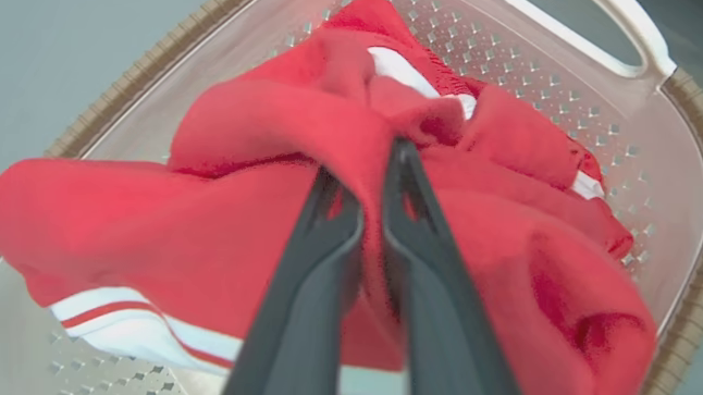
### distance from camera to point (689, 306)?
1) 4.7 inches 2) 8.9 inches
2) 8.9 inches

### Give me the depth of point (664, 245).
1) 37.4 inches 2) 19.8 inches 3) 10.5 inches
3) 10.5 inches

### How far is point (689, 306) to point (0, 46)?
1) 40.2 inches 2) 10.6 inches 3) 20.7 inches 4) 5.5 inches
3) 20.7 inches

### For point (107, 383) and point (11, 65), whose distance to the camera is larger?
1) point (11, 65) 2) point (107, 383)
1) point (11, 65)

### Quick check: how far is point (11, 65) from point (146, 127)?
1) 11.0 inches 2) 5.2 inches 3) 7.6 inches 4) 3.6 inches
1) 11.0 inches

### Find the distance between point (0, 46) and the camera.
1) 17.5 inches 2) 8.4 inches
1) 17.5 inches

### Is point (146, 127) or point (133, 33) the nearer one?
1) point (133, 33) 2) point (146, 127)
2) point (146, 127)

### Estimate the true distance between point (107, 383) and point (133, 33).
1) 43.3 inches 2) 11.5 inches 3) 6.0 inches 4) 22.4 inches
2) 11.5 inches

